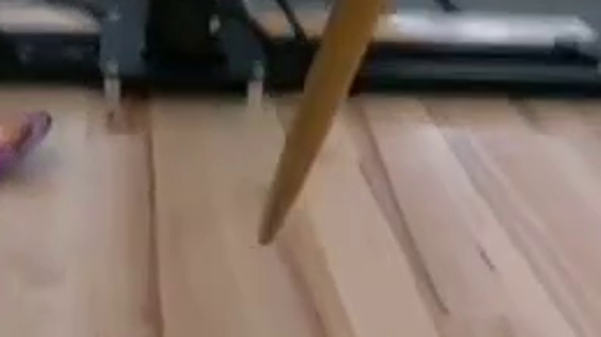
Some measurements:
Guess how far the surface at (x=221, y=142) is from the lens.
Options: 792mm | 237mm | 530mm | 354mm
530mm
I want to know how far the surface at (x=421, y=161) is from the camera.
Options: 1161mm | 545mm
545mm
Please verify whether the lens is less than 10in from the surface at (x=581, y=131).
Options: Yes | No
No
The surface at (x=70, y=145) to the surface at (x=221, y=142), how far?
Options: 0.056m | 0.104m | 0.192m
0.104m
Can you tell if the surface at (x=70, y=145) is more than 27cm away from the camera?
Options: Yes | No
Yes
